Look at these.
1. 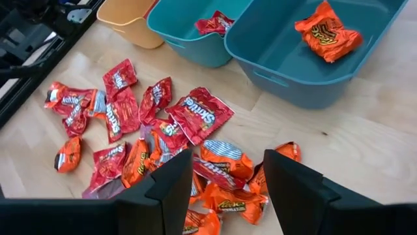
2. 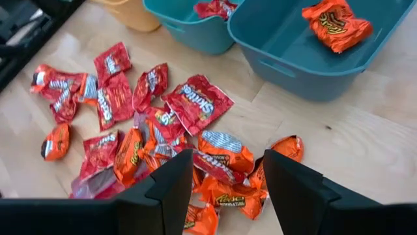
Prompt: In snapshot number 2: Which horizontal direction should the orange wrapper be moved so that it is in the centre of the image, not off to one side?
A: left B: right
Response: A

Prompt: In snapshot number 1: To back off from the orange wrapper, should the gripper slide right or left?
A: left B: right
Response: A

